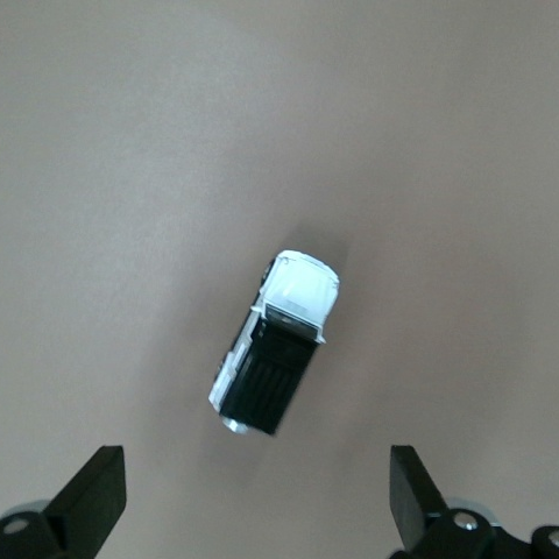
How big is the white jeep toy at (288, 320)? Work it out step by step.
Physical size ≈ 13.3 cm
Opposite edges: (235, 431), (317, 260)
Size in pixels = √((317 - 235)² + (431 - 260)²) = 190 px
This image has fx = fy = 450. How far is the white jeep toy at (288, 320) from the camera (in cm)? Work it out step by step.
Depth = focal length · physical size / size in pixels = 450 · 13.3 / 190 = 31.5 cm
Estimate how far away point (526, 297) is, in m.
0.37
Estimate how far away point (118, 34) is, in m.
0.31
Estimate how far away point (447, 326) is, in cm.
36.3
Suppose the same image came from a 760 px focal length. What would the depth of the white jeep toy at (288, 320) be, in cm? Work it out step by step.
Depth = focal length · physical size / size in pixels = 760 · 13.3 / 190 = 53.2 cm
